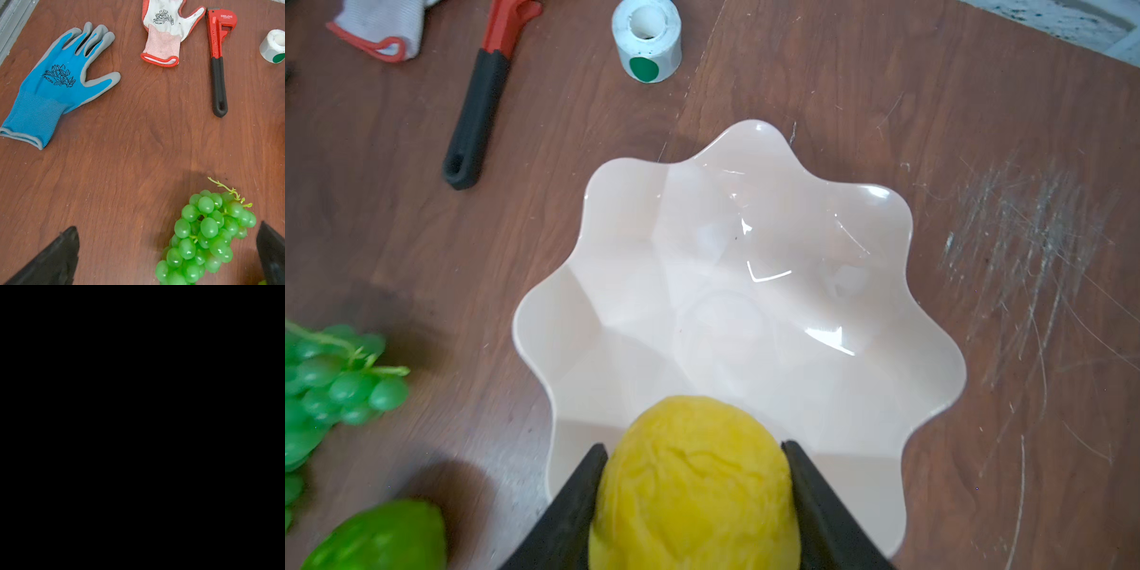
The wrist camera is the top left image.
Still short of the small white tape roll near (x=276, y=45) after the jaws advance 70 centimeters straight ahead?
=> No
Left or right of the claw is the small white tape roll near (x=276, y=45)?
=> Right
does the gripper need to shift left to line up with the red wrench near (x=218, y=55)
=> No
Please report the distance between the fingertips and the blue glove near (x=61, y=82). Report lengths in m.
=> 0.284 meters
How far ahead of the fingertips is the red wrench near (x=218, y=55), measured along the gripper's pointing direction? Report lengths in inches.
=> 11.7 inches
